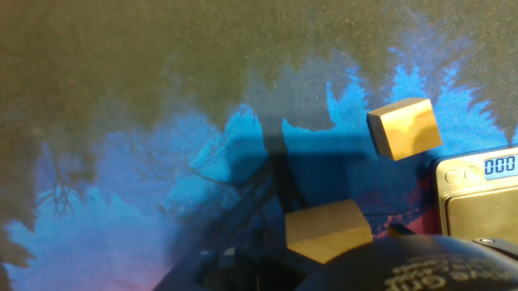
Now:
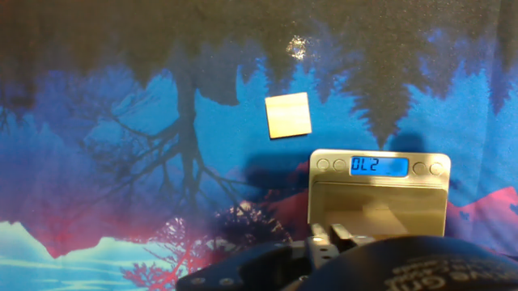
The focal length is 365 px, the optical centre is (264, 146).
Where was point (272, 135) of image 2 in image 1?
[396, 156]
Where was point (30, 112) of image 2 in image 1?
[94, 186]
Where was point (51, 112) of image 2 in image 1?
[119, 181]
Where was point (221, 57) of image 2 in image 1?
[305, 77]
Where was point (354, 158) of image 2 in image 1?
[486, 161]
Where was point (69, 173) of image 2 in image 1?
[153, 245]
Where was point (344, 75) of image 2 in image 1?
[453, 67]
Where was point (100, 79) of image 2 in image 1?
[170, 131]
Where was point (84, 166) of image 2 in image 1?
[169, 234]
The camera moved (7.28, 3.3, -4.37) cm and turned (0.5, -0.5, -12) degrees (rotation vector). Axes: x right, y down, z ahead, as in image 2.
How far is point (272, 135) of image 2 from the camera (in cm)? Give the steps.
Match in image 1: (396, 156)
Lens distortion: small
Without the rotation = (396, 156) rotated by (-0.5, 0.5, 12) degrees = (394, 187)
Parallax in x = 394 - 272 = 122 px
Pixels from centre = 394 - 264 = 130 px
Depth = (focal length × move right - pixels from centre × move ahead) / parallax = (365 × 7.28 - 130 × (-4.37)) / 122 = (2657.2 - (-568.1)) / 122 = 3225.3 / 122 = 26.4 cm
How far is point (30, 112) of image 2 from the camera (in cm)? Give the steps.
Match in image 1: (94, 186)
Lens distortion: small
Without the rotation = (94, 186) rotated by (-0.5, 0.5, 12) degrees = (93, 153)
Parallax in x = 93 - 30 = 63 px
Pixels from centre = 93 - 264 = -171 px
Depth = (focal length × move right - pixels from centre × move ahead) / parallax = (365 × 7.28 - (-171) × (-4.37)) / 63 = (2657.2 - 747.27) / 63 = 1909.93 / 63 = 30.3 cm
